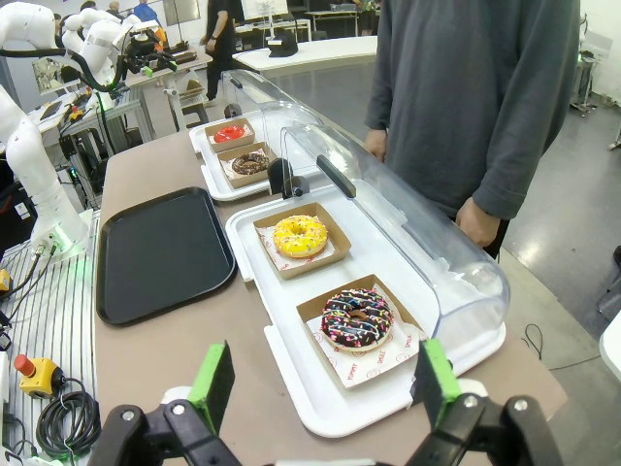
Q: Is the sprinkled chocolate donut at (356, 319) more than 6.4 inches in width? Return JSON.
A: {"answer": false}
